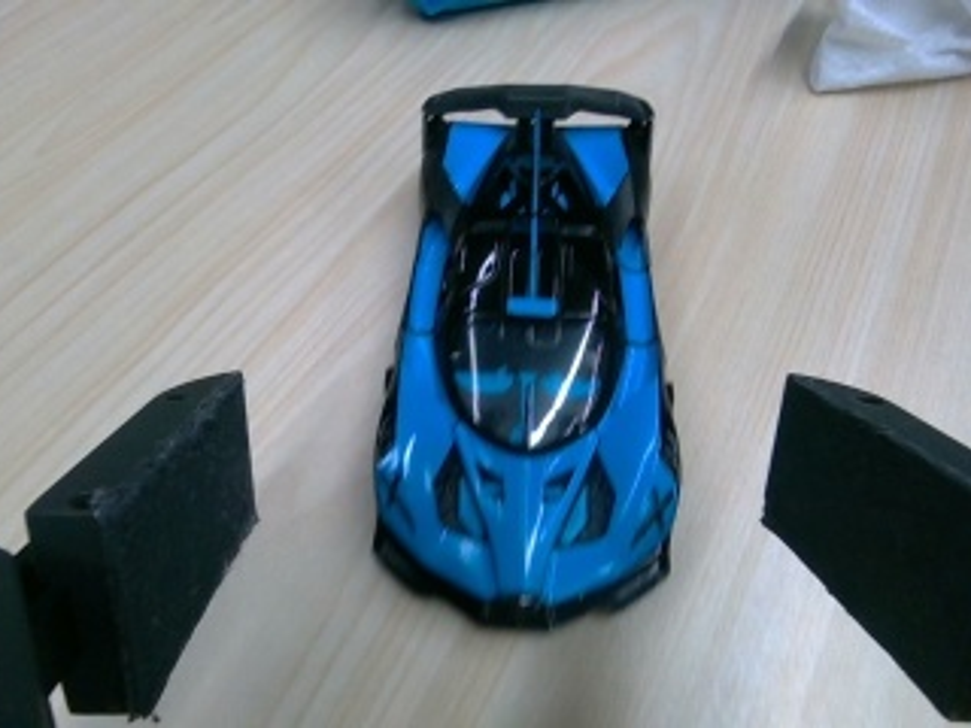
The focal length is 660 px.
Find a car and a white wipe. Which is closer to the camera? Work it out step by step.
Car: at (526, 432), depth ≈ 14.6 cm
White wipe: at (896, 40), depth ≈ 23.5 cm
Depths: 14.6 < 23.5
Answer: car
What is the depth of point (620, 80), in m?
0.25
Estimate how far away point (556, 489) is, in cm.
14.1
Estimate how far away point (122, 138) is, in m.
0.25
